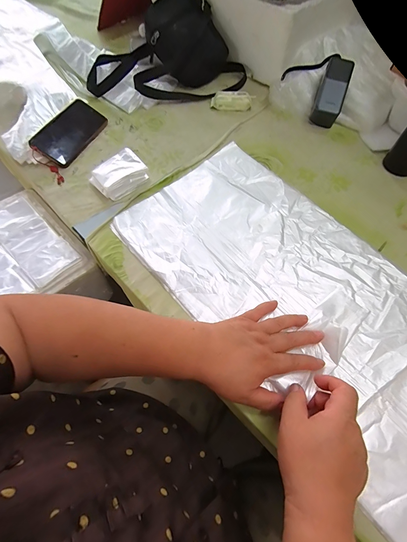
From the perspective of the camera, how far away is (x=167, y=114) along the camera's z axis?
2.035 feet

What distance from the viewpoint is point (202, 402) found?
0.458 meters

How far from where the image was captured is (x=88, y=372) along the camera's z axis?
28.2cm

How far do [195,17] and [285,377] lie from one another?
769 millimetres

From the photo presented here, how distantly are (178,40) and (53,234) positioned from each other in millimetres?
539

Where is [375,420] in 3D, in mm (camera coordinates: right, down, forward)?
(211, 183, 327)

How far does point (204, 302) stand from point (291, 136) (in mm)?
421

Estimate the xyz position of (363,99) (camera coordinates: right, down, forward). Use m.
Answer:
(0.352, -0.378, 0.587)

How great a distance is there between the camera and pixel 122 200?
1.626 ft

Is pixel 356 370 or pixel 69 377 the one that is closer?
pixel 69 377

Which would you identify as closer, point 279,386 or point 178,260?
point 279,386

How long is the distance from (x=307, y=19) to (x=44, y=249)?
0.710 m

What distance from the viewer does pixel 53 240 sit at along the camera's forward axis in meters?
0.498

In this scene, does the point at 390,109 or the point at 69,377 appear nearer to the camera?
the point at 69,377

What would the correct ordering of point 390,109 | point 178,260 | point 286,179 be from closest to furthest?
point 178,260, point 286,179, point 390,109

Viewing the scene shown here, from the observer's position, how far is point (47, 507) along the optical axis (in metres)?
0.169

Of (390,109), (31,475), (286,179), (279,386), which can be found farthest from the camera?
(390,109)

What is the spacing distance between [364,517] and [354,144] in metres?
0.628

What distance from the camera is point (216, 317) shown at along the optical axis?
15.16 inches

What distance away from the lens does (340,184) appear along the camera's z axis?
51.3 cm

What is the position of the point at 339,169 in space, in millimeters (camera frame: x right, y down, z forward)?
(270, -202, 529)

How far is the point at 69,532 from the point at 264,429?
224 mm

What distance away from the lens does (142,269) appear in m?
0.428
